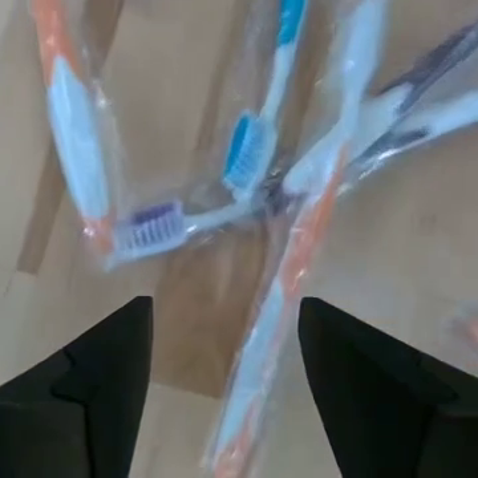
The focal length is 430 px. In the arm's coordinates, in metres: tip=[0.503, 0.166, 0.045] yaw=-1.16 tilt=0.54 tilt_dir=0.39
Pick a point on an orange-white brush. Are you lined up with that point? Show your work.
Orange-white brush: at (284, 287)
Going straight down, the gripper lands at: (212, 315)
Error right in the picture ≈ 0.025 m
Error up in the picture ≈ 0.010 m
Picture right, in the arm's axes = (cos(yaw), sin(yaw)) = (cos(-1.16), sin(-1.16)) = (0.399, -0.917)
Picture up, in the arm's axes = (-sin(yaw), cos(yaw)) = (0.917, 0.399)
Move = error right · picture right + error up · picture up = 0.025 · (0.399, -0.917) + 0.010 · (0.917, 0.399) = (0.019, -0.019) m
Target = tip + move = (0.503, 0.166) + (0.019, -0.019) = (0.522, 0.147) m
Distance to move = √(0.019² + (-0.019)²) = 0.027 m
Lined up (within 0.02 m)? 0.027 ≥ 0.02, so no
